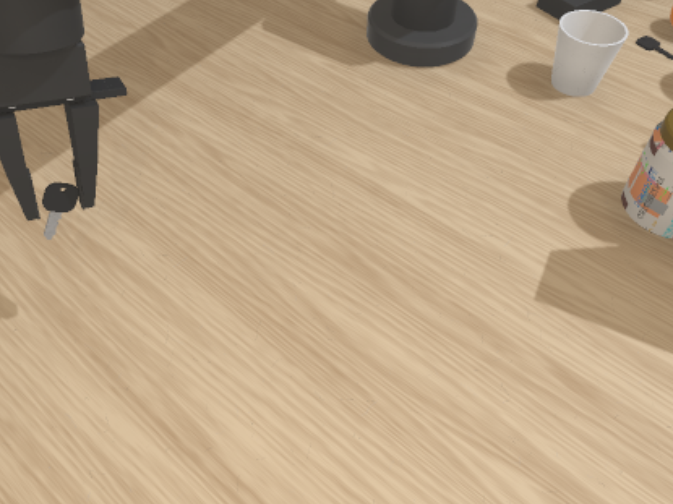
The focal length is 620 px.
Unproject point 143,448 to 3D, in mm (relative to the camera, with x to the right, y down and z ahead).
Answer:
(-144, 146, 475)

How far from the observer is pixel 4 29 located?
0.329 m

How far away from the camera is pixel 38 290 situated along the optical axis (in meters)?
0.559

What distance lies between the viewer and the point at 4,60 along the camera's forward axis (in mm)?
350

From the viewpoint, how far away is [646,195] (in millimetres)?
592

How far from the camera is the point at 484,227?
616mm

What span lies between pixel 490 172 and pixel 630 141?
0.172m

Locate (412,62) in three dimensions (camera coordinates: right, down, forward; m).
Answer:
(0.096, -0.239, 0.772)

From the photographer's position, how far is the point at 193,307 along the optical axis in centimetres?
55.2

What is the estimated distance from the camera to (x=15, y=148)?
386 mm

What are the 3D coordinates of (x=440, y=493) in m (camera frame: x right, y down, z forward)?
(0.073, 0.171, 0.461)

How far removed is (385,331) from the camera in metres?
0.542

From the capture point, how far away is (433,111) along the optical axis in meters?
0.727
